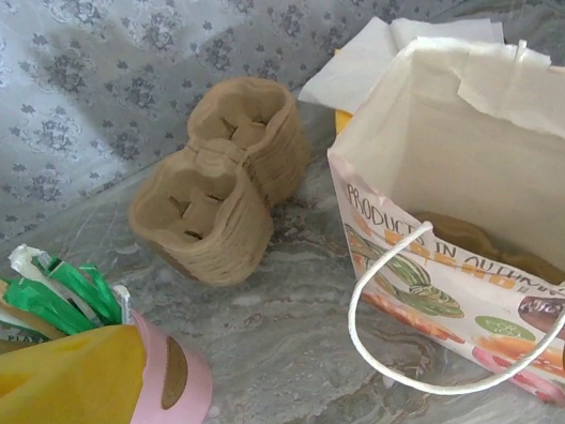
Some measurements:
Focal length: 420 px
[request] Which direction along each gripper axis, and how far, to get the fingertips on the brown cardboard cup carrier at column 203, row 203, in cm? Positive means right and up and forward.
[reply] (-15.4, -13.3, 32.2)
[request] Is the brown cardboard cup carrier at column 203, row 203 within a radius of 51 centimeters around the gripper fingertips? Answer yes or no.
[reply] yes
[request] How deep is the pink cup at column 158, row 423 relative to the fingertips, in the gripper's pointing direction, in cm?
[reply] 15.6
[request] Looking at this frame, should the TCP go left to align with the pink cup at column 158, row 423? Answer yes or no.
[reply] yes
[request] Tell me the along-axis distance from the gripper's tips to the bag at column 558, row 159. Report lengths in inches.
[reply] 8.6
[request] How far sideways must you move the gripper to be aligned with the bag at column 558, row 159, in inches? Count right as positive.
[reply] 6.0
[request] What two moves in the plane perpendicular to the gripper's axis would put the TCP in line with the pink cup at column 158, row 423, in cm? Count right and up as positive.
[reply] (-15.8, -25.2)
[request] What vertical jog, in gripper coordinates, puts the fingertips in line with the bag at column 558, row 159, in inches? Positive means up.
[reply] -1.6
